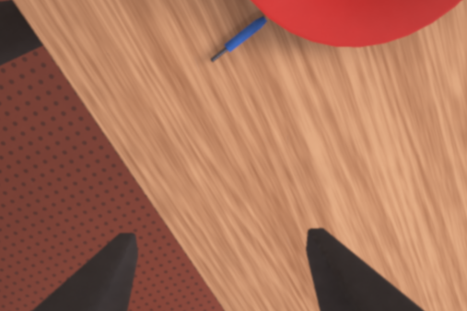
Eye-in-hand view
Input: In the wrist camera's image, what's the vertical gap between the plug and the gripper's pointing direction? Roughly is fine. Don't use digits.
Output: seventeen millimetres up
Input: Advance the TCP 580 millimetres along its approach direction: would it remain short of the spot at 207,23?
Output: no
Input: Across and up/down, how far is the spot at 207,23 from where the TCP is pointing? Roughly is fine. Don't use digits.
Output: nine millimetres to the left, then twenty-eight millimetres up
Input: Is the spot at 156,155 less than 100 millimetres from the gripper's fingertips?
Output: no
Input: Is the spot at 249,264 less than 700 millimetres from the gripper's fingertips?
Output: yes
